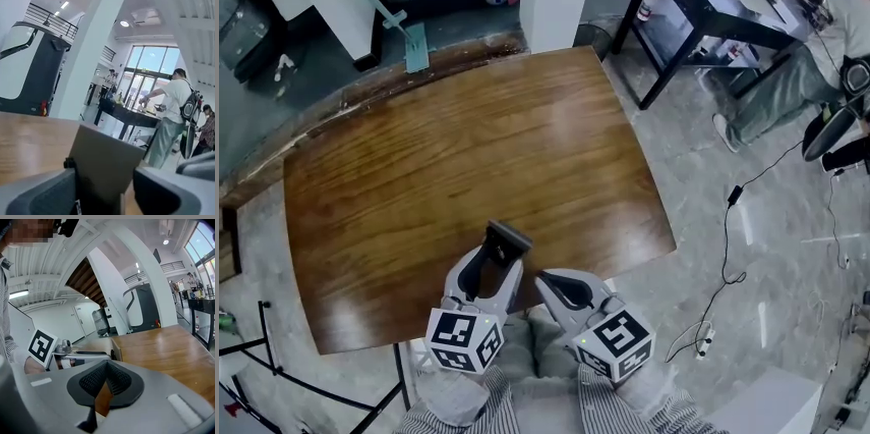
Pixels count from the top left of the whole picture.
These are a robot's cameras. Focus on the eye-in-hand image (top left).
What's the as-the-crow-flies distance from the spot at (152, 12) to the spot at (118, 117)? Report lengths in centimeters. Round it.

537 cm

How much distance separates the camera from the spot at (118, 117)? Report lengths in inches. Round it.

46 in

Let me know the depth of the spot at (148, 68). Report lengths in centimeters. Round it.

589 cm

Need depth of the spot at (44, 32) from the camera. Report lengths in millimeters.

962 mm

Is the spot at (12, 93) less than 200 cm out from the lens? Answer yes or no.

yes

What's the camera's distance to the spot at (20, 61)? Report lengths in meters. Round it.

0.92 m

